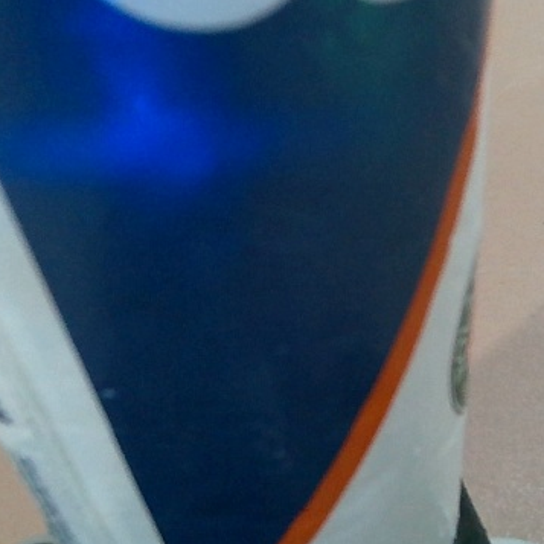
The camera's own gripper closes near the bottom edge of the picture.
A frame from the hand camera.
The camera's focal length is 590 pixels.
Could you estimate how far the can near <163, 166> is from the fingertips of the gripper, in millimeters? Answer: It's 136 mm.
